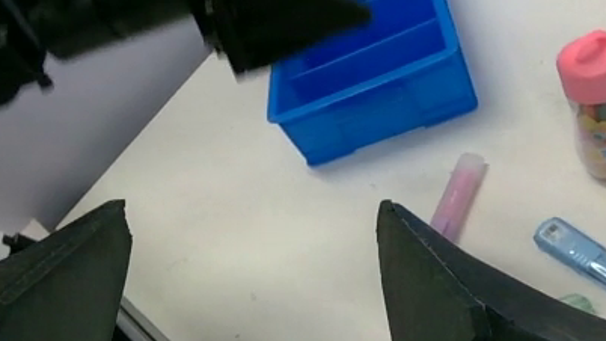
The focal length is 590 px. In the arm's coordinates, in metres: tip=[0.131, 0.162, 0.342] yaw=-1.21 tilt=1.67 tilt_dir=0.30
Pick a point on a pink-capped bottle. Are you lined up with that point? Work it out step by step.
Pink-capped bottle: pixel (590, 62)
Where the gripper would land, going straight down: below the image
Offset right in the image ≈ 0.125 m
Offset up in the image ≈ 0.223 m
Image right, in the arm's axes = (cos(yaw), sin(yaw)) = (cos(-1.21), sin(-1.21)) = (0.353, -0.936)
Image up, in the arm's axes = (-sin(yaw), cos(yaw)) = (0.936, 0.353)
Move = offset right * image right + offset up * image up = 0.125 * (0.353, -0.936) + 0.223 * (0.936, 0.353) = (0.253, -0.038) m
Goal = tip + move = (0.131, 0.162) + (0.253, -0.038) = (0.384, 0.124) m
Length of the move = sqrt(0.253^2 + (-0.038)^2) = 0.256 m
Lined up (within 0.02 m)? 0.256 >= 0.02, so no
